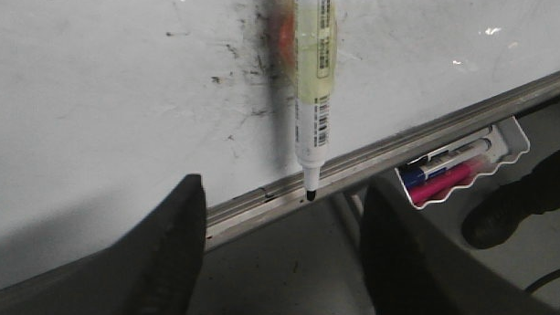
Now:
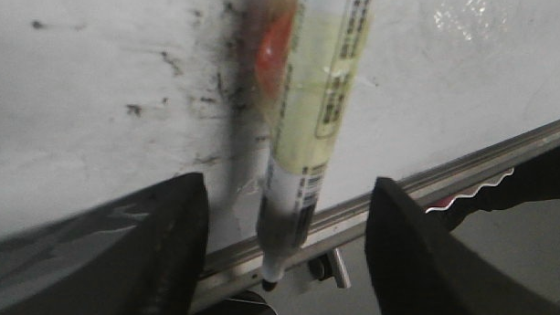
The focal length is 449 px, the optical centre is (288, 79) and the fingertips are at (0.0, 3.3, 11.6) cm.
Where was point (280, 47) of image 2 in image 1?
[290, 32]
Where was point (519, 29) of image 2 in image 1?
[463, 11]
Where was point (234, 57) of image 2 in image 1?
[266, 45]
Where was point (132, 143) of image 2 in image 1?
[216, 101]
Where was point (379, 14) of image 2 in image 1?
[350, 11]
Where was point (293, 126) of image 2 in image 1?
[304, 73]
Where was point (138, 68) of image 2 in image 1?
[216, 54]
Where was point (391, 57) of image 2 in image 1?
[367, 38]
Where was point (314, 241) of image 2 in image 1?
[340, 177]
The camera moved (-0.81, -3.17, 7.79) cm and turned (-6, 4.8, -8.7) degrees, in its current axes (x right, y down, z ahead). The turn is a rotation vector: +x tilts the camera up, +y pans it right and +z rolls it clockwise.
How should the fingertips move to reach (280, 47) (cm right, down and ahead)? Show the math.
Match in image 1: (290, 32)
Lens distortion: small
With the camera's turn undone = (290, 32) rotated by (6, -4.8, 8.7) degrees = (263, -18)
Disparity in y = -18 - 47 = -65 px
Pixels from centre = -18 - 79 = -97 px
Depth = (focal length · move down - pixels from centre · move ahead) / disparity = (449 · (-3.17) - (-97) · 7.79) / (-65) = (-1423.33 - (-755.63)) / (-65) = -667.7 / (-65) = 10.3 cm
Right of the camera = (x - centre x) · depth / focal length = (280 - 288) · 10.3 / 449 = -0.2 cm
Down from the camera = (y - centre y) · depth / focal length = (47 - 79) · 10.3 / 449 = -0.7 cm
Offset = (right, down, depth) - fingertips = (-0.2, -0.7, 10.3) - (0.0, 3.3, 11.6) = (-0.2, -4.0, -1.3) cm
Is that point where the fingertips would close? no
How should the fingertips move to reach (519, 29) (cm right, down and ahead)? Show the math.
Match in image 1: (463, 11)
Lens distortion: small
With the camera's turn undone = (463, 11) rotated by (6, -4.8, 8.7) degrees = (435, -11)
Disparity in x = 435 - 519 = -84 px
Pixels from centre = 435 - 288 = 147 px
Depth = (focal length · move right - pixels from centre · move ahead) / disparity = (449 · (-0.81) - 147 · 7.79) / (-84) = (-363.69 - 1145.13) / (-84) = -1508.82 / (-84) = 18.0 cm
Right of the camera = (x - centre x) · depth / focal length = (519 - 288) · 18.0 / 449 = 9.3 cm
Down from the camera = (y - centre y) · depth / focal length = (29 - 79) · 18.0 / 449 = -2.0 cm
Offset = (right, down, depth) - fingertips = (9.3, -2.0, 18.0) - (0.0, 3.3, 11.6) = (9.3, -5.3, 6.4) cm
Is that point where the fingertips would close? no
